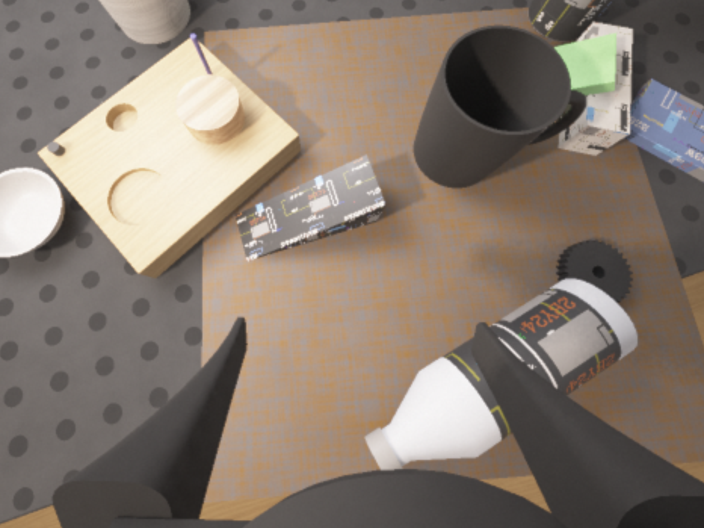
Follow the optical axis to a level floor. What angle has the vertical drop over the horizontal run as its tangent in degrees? 79 deg
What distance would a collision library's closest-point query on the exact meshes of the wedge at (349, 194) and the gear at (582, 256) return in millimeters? 163 mm
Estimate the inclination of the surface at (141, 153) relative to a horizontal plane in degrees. 0 deg
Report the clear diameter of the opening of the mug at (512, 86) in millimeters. 84 mm
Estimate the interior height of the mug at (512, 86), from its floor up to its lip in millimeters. 105 mm
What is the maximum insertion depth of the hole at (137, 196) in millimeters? 6 mm
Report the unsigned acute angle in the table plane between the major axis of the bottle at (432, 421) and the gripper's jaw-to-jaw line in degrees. 31 deg
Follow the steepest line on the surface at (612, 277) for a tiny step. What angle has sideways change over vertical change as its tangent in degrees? 89 deg
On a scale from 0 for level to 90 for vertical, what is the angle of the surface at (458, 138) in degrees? 89 deg
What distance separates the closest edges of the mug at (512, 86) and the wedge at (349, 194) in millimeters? 52 mm
